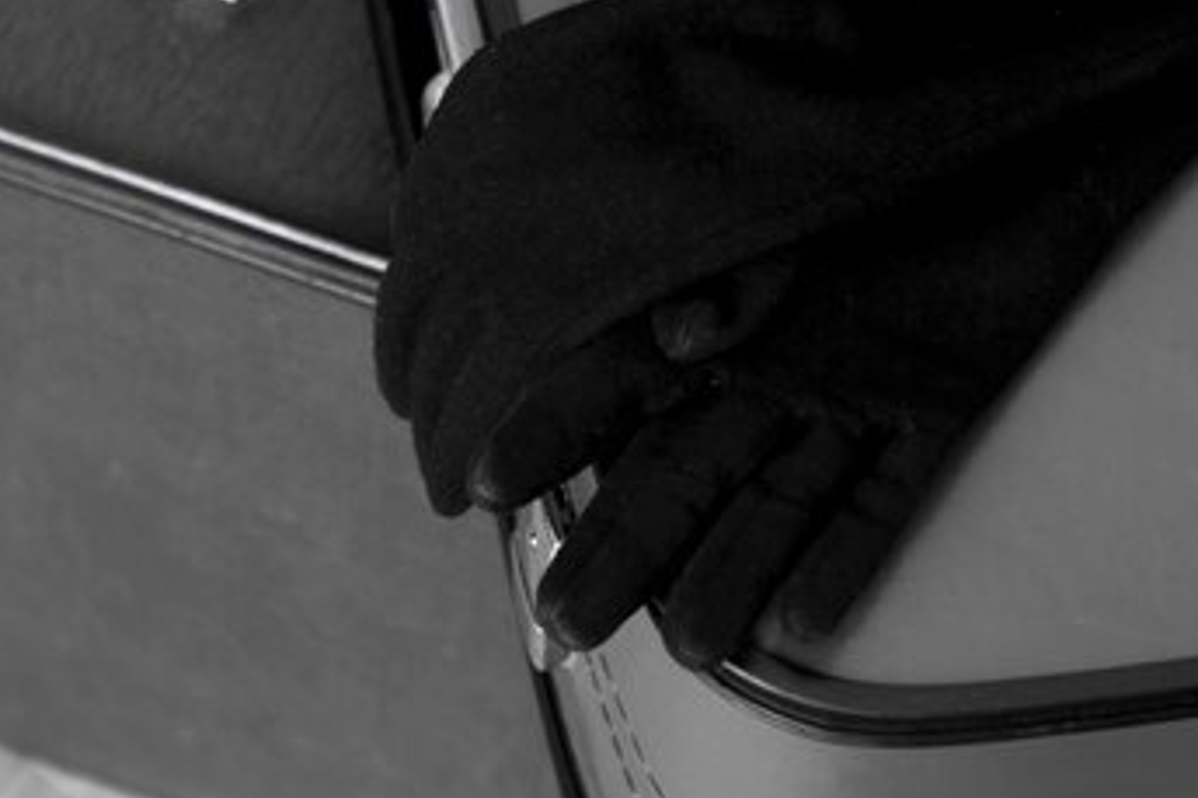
Which is farther from the spot the photo was taken from, the smaller suitcase near (168,343) or the glove finger near (652,510)?
The smaller suitcase.

Find the real distance, not the image one, between the glove finger near (652,510) and the smaller suitcase near (168,343). In m, please.
Approx. 0.28 m.

Give an estimate of the distance between the surface at (33,771) and the surface at (687,43). In m, please.
Approx. 0.54 m.

The surface at (687,43) — depth, in m?
Approx. 1.18 m.

